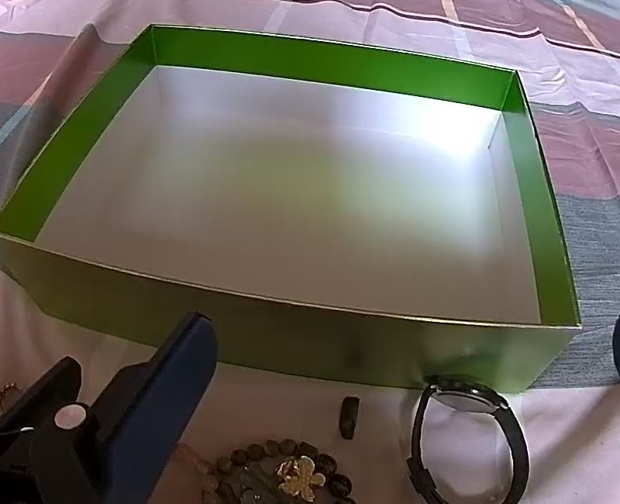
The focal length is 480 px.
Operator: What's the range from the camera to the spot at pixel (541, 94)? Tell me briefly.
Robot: About 39.8 cm.
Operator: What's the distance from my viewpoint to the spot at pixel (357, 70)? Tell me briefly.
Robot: About 31.2 cm.
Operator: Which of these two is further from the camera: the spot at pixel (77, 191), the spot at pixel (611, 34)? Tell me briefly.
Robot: Looks like the spot at pixel (611, 34).
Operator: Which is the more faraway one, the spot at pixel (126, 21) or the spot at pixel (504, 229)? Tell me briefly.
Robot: The spot at pixel (126, 21) is farther.
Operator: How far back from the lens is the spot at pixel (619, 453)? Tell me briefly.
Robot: 19.6 cm, roughly.
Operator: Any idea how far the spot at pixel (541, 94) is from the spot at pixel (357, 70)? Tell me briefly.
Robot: 20.8 cm
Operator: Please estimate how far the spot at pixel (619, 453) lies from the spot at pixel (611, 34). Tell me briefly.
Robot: It comes to 57.3 cm.
